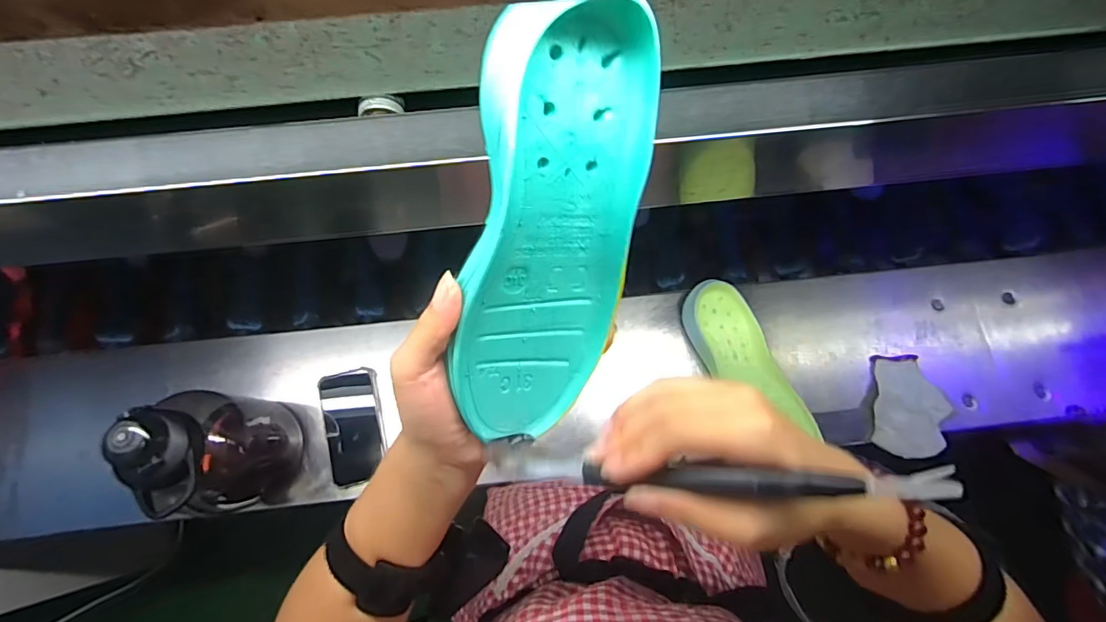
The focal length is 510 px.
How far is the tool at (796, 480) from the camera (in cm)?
21.9
